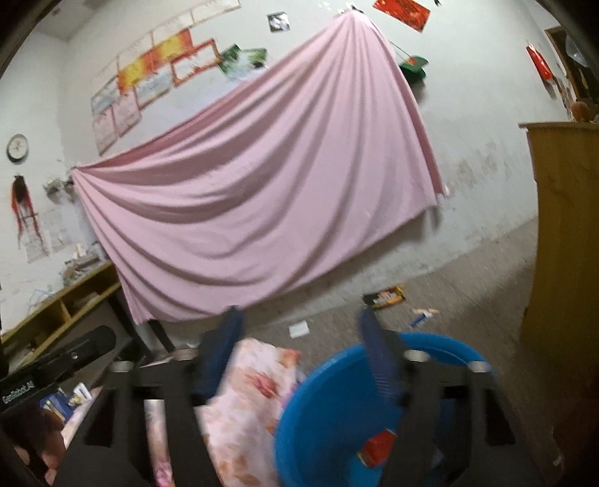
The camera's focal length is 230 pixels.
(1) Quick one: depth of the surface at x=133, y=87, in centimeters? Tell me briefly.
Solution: Looking through the camera, the surface at x=133, y=87 is about 81.4 centimeters away.
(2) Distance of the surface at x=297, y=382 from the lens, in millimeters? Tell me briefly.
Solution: Looking through the camera, the surface at x=297, y=382 is about 329 millimeters away.
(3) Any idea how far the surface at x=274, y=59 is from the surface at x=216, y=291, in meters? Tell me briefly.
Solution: Measured point to point, the surface at x=274, y=59 and the surface at x=216, y=291 are 1.170 meters apart.
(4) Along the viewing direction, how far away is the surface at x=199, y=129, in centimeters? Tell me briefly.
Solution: In this image, the depth of the surface at x=199, y=129 is roughly 87.6 centimeters.
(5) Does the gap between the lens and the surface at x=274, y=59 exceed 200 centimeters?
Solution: no
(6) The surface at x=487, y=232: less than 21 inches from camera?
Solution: no
